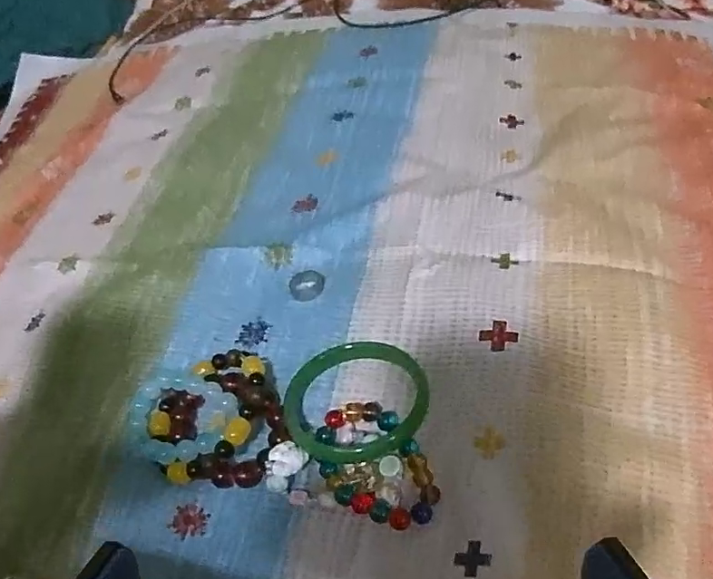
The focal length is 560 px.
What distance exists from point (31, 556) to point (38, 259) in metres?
0.273

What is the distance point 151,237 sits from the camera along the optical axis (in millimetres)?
413

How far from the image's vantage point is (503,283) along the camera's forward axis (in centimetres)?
30.9

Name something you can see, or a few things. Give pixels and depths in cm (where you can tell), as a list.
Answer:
- green bangle (356,407)
- multicoloured bead bracelet (371,489)
- striped cloth (626,277): 29.6 cm

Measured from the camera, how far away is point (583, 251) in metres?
0.314

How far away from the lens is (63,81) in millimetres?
722

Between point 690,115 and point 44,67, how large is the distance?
2.822 feet

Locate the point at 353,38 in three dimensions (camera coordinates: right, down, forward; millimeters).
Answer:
(-5, -285, 584)

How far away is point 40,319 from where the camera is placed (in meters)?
0.376

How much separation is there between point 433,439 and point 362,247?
0.457ft

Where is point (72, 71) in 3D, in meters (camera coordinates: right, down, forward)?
(-0.431, -0.358, 0.739)

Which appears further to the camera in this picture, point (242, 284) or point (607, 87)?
point (607, 87)

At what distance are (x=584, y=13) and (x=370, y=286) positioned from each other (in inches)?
19.07

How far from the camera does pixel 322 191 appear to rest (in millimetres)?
405

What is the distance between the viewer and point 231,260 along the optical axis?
37.1cm

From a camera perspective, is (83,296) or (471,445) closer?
(471,445)

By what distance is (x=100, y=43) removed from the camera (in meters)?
0.783

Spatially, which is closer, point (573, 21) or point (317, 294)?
point (317, 294)
